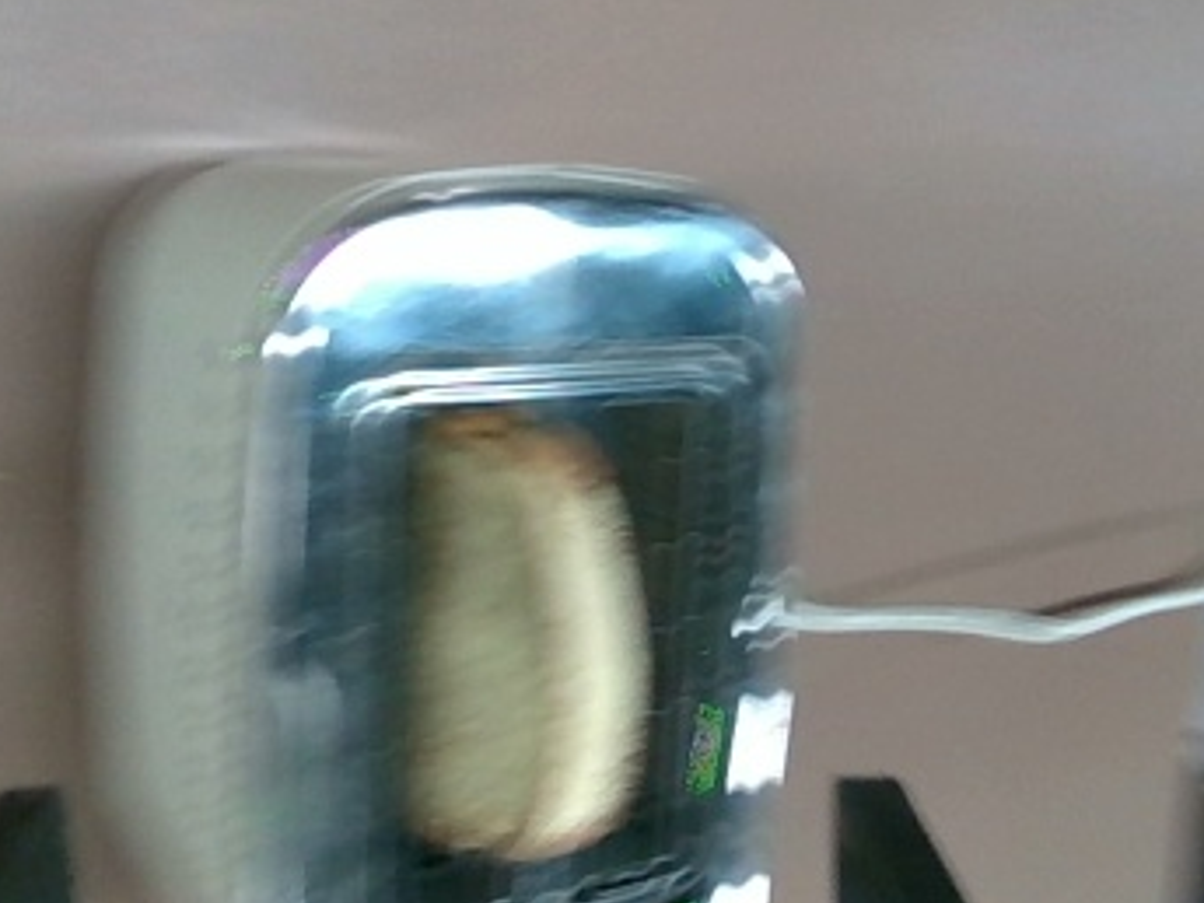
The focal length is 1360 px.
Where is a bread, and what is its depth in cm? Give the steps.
Position in the image: (526, 631)
Edges: (524, 862), (536, 422)
Span in pixels = √((536 - 524)² + (862 - 422)²) = 440 px
Physical span ≈ 10.5 cm
Depth = focal length · physical span / span in pixels = 1360 · 10.5 / 440 = 32.5 cm
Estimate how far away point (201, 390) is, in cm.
34.3
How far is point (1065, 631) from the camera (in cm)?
71.9
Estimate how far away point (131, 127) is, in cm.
45.1
